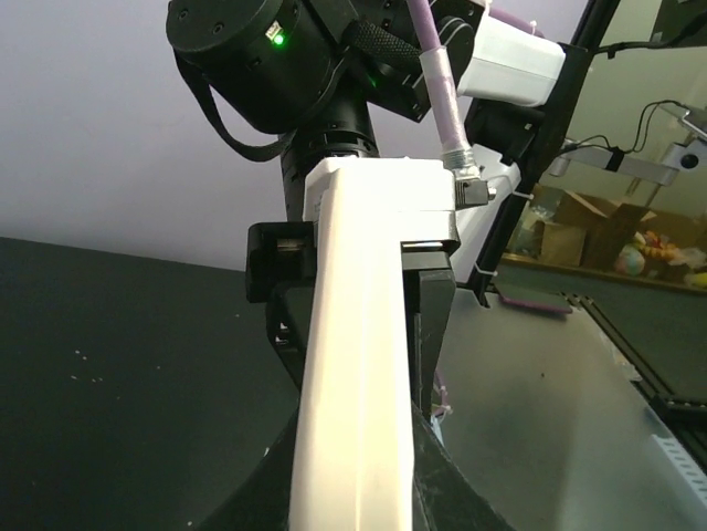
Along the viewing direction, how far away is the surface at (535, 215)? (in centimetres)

279.7 centimetres

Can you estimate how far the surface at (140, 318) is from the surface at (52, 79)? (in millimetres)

369 millimetres

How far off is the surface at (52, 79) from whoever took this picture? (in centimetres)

61.4 centimetres

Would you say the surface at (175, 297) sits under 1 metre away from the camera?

yes

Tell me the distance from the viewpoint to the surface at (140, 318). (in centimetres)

58.2 centimetres

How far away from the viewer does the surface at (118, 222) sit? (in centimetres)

73.8 centimetres

